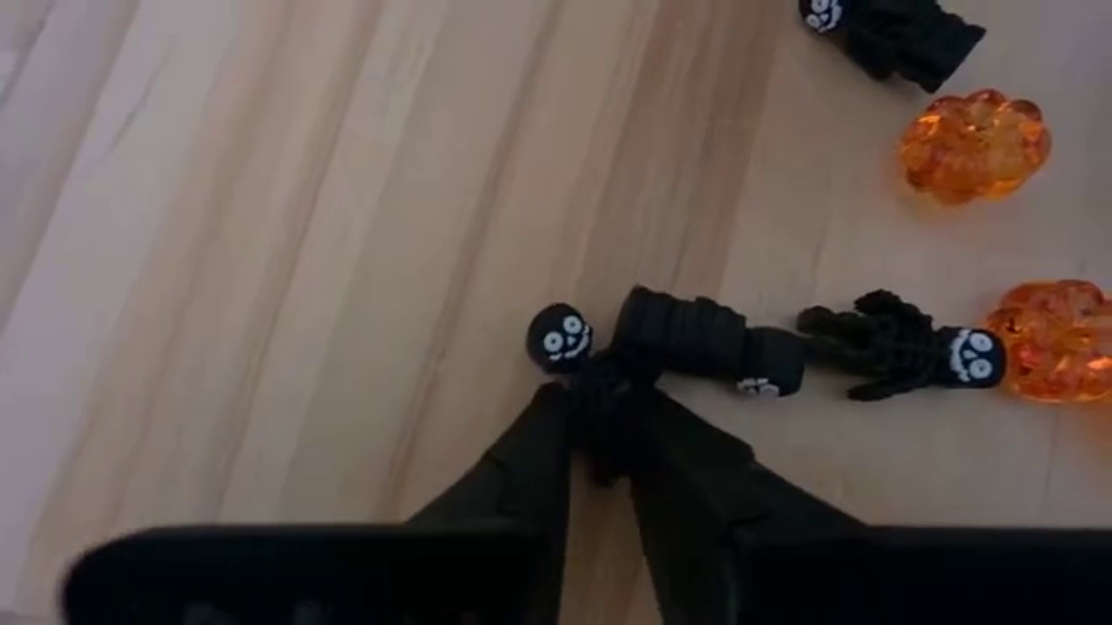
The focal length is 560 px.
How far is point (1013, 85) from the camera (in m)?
0.108
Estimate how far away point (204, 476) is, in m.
0.102
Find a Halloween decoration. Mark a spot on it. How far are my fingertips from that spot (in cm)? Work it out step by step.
Where the fingertips would meet: at (611, 415), depth ~ 11.0 cm
Halloween decoration: at (878, 341), depth ~ 9.6 cm
Forward = object depth - fingertip depth = 9.6 - 11.0 = -1.4 cm
Right of the fingertips ~ 4.4 cm
Down from the fingertips ~ -1.5 cm
Total distance = sqrt(forward**2 + right**2 + down**2) = sqrt((-1.4)**2 + 4.4**2 + (-1.5)**2) = 4.9 cm
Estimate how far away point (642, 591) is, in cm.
9.7
